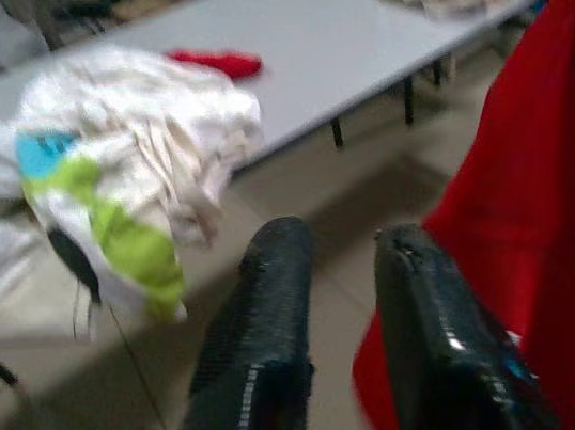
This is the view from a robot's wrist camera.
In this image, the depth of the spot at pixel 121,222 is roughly 44.7 centimetres.
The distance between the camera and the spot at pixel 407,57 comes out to 63.6 centimetres.
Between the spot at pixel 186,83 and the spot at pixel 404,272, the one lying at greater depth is the spot at pixel 186,83.
